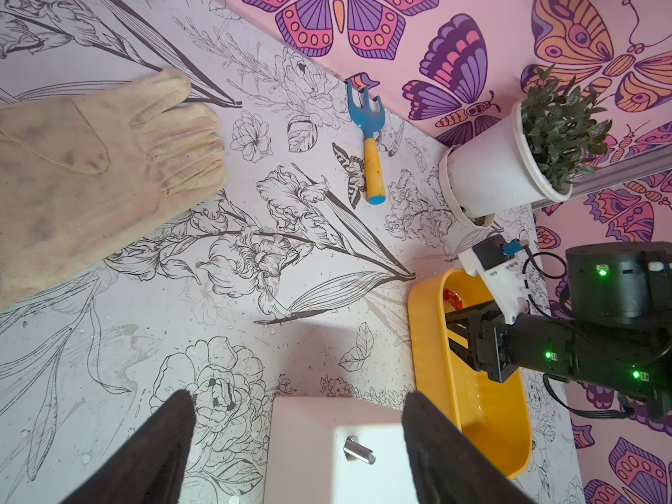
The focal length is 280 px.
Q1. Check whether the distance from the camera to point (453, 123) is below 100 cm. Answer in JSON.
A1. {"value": true}

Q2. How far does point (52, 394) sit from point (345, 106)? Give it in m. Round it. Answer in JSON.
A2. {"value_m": 0.47}

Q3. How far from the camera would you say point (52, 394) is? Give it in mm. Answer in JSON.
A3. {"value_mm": 185}

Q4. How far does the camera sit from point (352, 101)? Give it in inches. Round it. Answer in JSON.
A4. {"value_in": 18}

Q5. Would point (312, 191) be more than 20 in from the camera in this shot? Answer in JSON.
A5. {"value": false}

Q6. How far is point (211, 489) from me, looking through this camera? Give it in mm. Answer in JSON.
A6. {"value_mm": 237}

